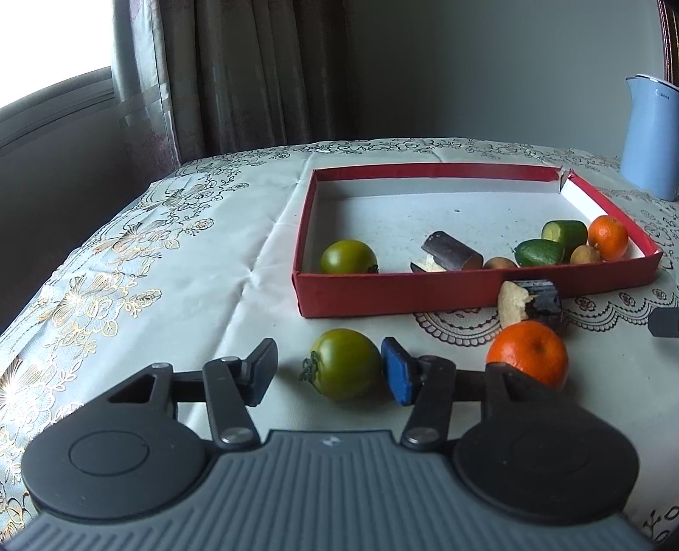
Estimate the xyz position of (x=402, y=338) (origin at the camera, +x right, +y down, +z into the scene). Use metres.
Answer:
(0.042, 0.040, 0.178)

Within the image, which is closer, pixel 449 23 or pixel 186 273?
pixel 186 273

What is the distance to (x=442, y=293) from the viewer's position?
0.582ft

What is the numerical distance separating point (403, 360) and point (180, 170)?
0.608 m

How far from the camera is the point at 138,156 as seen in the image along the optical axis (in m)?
0.614

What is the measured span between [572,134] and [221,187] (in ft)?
3.779

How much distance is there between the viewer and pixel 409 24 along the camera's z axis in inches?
35.95

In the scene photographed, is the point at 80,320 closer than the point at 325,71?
Yes

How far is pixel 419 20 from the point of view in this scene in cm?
88.5

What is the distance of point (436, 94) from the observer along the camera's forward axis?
102.8cm

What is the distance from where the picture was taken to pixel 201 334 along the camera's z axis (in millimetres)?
193

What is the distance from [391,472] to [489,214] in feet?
0.965

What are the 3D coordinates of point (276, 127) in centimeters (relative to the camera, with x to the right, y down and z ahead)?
(-15.7, -40.3, 83.5)

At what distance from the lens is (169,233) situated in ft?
1.045

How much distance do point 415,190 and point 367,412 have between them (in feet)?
0.840

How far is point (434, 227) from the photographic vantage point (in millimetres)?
272

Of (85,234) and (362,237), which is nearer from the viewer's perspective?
(362,237)

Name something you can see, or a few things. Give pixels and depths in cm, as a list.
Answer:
- red tray (395,293): 17.8 cm
- mandarin (528,352): 11.8 cm
- worktop (238,271): 24.7 cm
- green tomato (346,363): 13.5 cm
